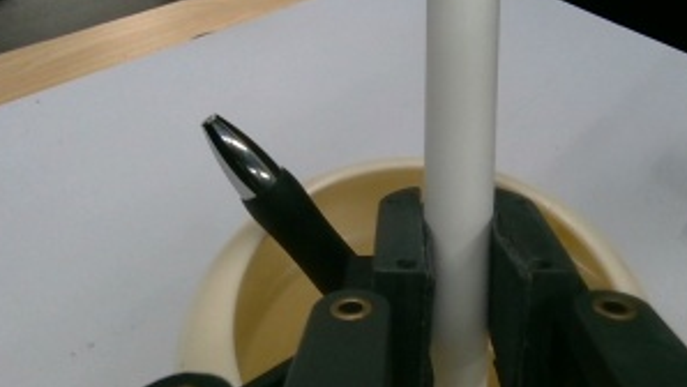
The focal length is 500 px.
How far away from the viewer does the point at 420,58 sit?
0.352 m

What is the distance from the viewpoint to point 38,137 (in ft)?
0.946

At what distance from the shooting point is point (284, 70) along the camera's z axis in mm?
337

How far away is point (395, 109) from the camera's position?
30.9 centimetres

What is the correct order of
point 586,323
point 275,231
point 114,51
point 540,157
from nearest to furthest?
1. point 586,323
2. point 275,231
3. point 540,157
4. point 114,51

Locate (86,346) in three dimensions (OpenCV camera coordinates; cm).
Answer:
(-9.7, 5.9, 20.0)

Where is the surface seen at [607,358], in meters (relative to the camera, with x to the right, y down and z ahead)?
(0.031, 0.020, 0.056)

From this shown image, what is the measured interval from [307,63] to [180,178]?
12.6 centimetres

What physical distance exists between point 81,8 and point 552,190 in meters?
1.716

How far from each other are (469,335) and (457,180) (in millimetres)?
29

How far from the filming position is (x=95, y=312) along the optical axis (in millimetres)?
211

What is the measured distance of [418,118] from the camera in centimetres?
30.3

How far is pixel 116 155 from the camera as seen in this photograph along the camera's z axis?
278 mm

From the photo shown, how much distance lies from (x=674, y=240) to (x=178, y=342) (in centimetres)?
23.5

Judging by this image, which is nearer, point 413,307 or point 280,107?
point 413,307

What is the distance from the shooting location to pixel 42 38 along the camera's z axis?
1486 millimetres

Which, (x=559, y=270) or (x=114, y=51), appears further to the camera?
(x=114, y=51)

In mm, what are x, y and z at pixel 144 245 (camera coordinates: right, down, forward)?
(-88, 23, 235)

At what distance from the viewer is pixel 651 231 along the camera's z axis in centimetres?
23.8

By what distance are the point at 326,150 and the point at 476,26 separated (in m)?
0.202

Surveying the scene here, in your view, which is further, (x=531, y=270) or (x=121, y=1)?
(x=121, y=1)

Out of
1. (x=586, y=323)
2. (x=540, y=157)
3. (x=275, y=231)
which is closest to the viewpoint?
(x=586, y=323)

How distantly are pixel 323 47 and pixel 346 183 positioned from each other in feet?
0.840
